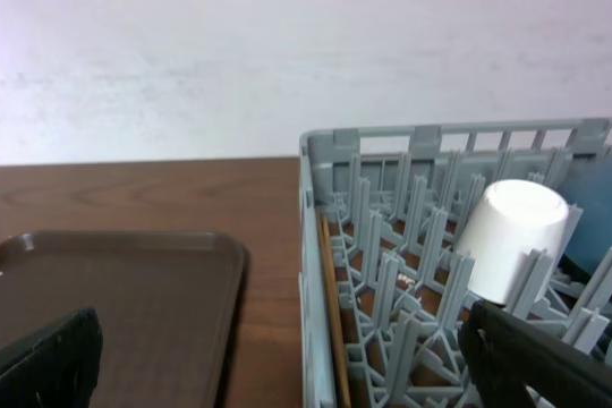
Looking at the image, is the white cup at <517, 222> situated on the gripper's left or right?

right

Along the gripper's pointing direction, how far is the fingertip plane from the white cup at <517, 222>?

~16.7 cm

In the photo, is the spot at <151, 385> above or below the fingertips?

below

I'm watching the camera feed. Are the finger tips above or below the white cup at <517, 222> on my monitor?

below

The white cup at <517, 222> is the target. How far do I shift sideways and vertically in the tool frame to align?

right: 17.7 cm; down: 5.4 cm

